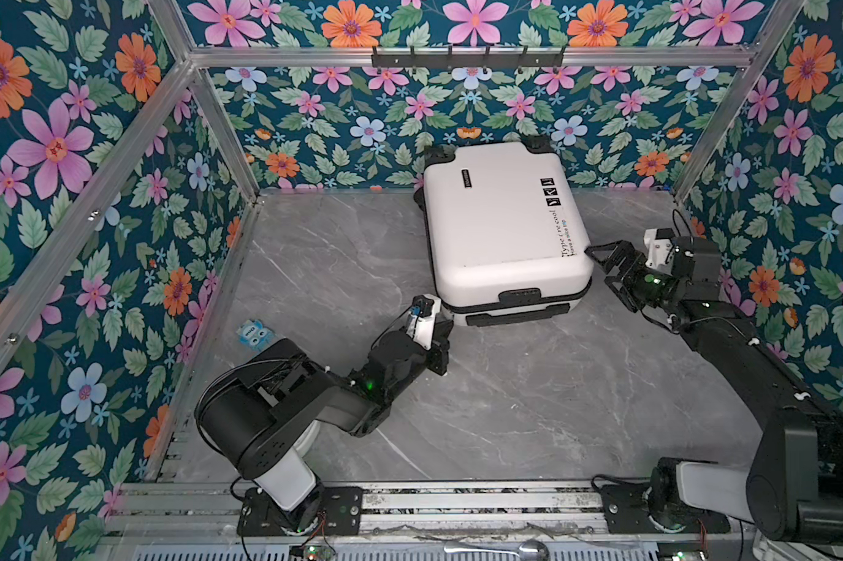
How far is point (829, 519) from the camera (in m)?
0.413
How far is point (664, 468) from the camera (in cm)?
68.5
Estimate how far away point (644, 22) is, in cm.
90.3
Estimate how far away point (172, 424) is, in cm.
89.0
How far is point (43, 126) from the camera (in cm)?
63.2
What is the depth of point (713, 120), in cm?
107.0
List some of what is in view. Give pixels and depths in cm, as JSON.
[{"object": "metal spoon", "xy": [534, 554], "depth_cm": 68.7}, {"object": "black hook rail", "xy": [488, 58], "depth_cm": 92.4}]
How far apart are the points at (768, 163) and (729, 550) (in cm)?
72.3
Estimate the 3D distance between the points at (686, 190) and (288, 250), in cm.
106.3
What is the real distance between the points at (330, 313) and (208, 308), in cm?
30.7
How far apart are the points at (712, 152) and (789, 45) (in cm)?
29.3
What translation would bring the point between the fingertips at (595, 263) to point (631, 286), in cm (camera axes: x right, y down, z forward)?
2.9, 3.2, -9.6
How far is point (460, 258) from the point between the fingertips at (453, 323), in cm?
14.0
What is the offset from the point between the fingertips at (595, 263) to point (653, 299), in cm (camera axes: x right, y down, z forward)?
5.2, 5.0, -12.7
